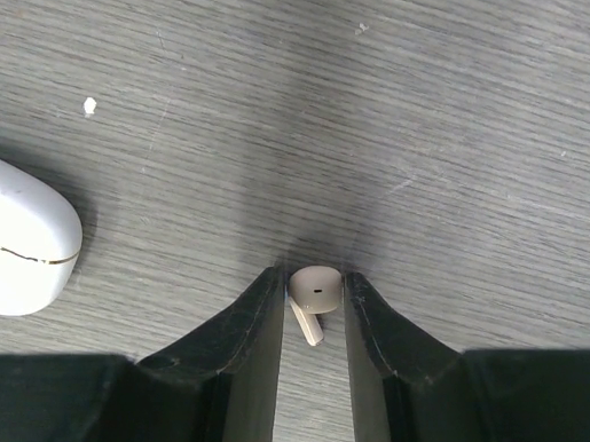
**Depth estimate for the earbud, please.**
146 millimetres

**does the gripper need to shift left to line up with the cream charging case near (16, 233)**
Yes

